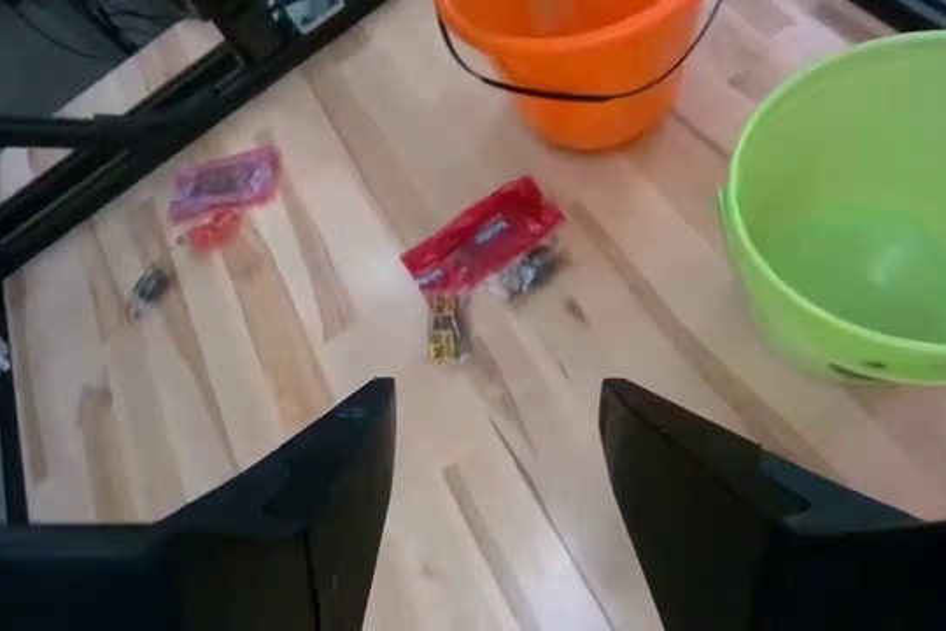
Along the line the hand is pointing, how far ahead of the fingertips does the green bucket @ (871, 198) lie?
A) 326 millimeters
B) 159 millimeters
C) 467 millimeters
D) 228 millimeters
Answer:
D) 228 millimeters
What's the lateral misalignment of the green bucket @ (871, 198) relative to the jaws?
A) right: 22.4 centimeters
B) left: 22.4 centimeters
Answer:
A) right: 22.4 centimeters
